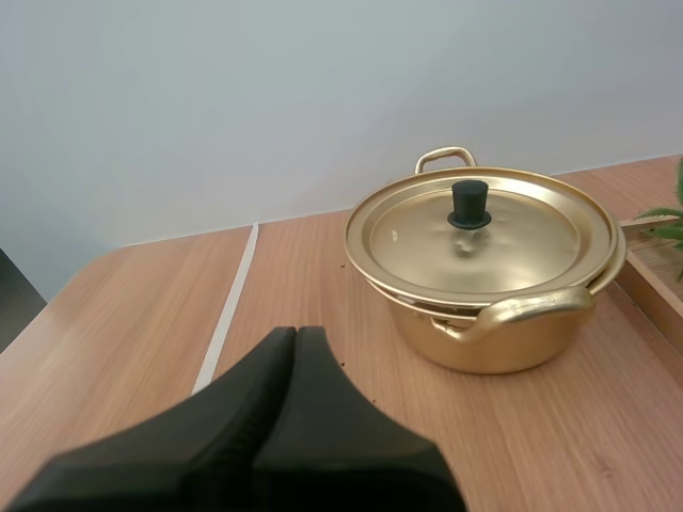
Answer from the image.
What is the depth value of the pot at (491,267)?
[A] 9.4 in [B] 15.7 in
=> A
Distance of the point at (37,284) from the lens?
[A] 21.8 in [B] 10.6 in
=> A
nearer the camera? the point at (101,34) or the point at (104,163)
[A] the point at (104,163) [B] the point at (101,34)
=> B
In this picture, how far from the camera is the point at (130,379)?
[A] 20.0 in [B] 12.6 in
=> B
How far back from the lens is the point at (186,429)?
[A] 2.6 in [B] 1.4 in
=> A
Where along the depth axis is the point at (185,34), counting from the camera?
[A] 58.5 in [B] 23.9 in [C] 37.4 in [D] 15.3 in
=> D
I need to know: is the point at (340,201) over 10 in from the camera?
[A] No [B] Yes
=> B
Estimate, in the real 3D scene, the distance from the pot at (491,267) to the point at (101,34).
[A] 3.7 in [B] 6.1 in [C] 9.9 in [D] 16.0 in
=> D
